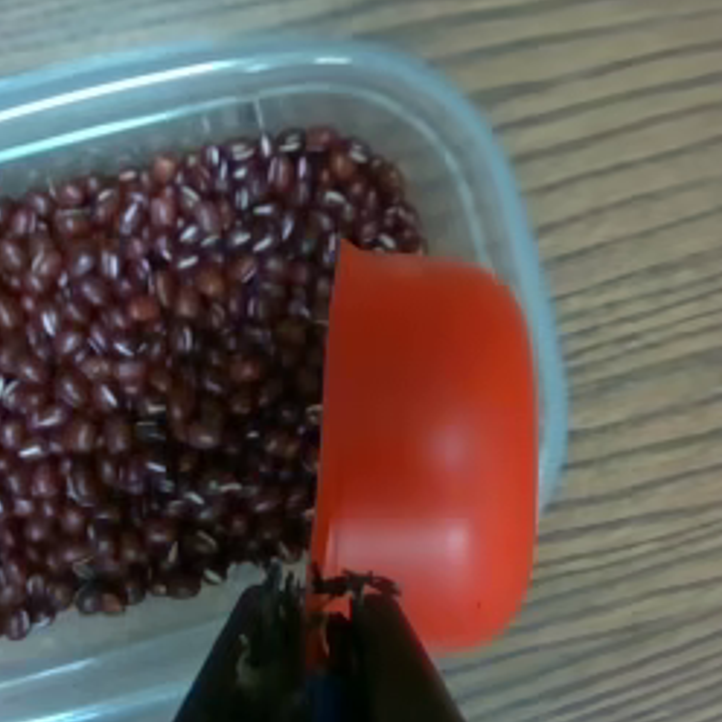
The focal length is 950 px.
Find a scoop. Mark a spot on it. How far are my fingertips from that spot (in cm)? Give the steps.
Where the fingertips would meet: pixel (342, 639), depth ≈ 9.5 cm
Scoop: pixel (426, 510), depth ≈ 12.3 cm
Forward = object depth - fingertip depth = 12.3 - 9.5 = 2.8 cm
Right of the fingertips ≈ 1.1 cm
Down from the fingertips ≈ -0.6 cm
Straight-line distance = √(forward² + right² + down²) = √(2.8² + 1.1² + (-0.6)²) = 3.1 cm
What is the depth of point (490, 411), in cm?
12.8
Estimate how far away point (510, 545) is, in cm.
12.9
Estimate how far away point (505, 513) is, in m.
0.127
